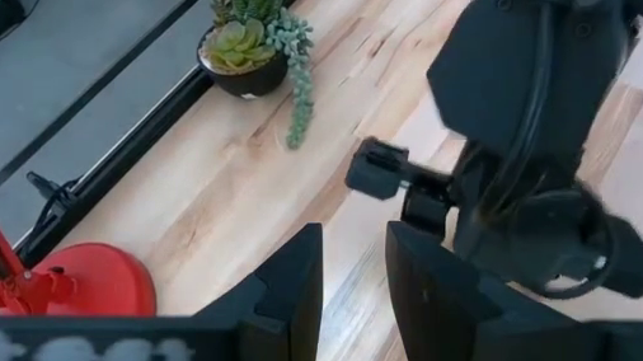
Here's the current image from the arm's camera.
Between the surface at [435, 47] and the surface at [538, 237], the greater distance from the camera belongs to the surface at [435, 47].
From the viewpoint of this photo, the surface at [336, 48] is 48.1cm away.
The range from the camera to the surface at [381, 245] is 35.8cm.
The estimated depth of the surface at [327, 176] from the camera is 40.2cm.
Comparing the surface at [57, 165] and the surface at [446, 356], the smaller distance from the camera belongs to the surface at [446, 356].
The 3D distance between the surface at [446, 356] and the surface at [538, 237] comes to 13.5cm.
Measured in 3D, the distance from the surface at [336, 48] to the surface at [57, 165] is 161.5cm.
The surface at [381, 245] lies at a distance from the surface at [327, 176] of about 8.8cm.
